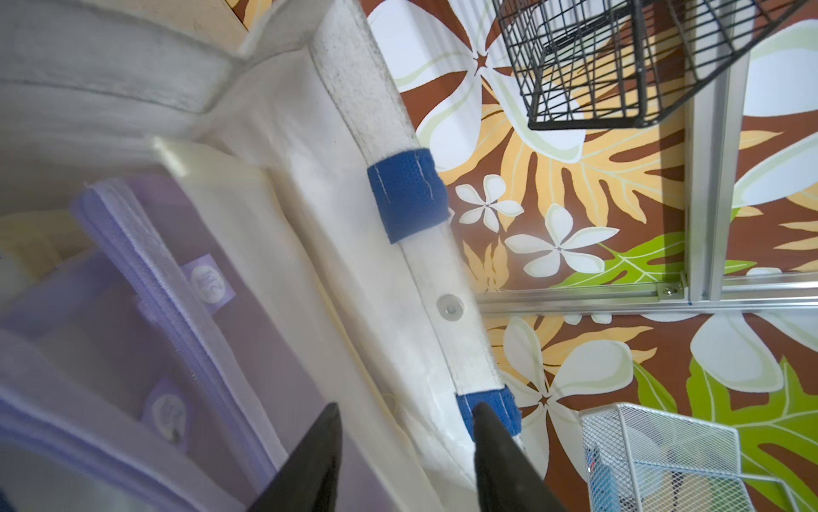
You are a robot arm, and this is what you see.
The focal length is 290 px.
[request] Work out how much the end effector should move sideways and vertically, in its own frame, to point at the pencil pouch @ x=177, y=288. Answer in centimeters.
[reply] The gripper should go 7.4 cm to the left and 3.8 cm up.
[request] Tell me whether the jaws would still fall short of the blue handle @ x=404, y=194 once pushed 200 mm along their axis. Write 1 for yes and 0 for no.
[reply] 0
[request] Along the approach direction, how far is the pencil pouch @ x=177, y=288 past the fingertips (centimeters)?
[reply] Around 1.4 cm forward.
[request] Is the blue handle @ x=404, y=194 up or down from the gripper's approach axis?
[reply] In the gripper frame, pointing straight at the blue handle @ x=404, y=194 requires the gripper to move up.
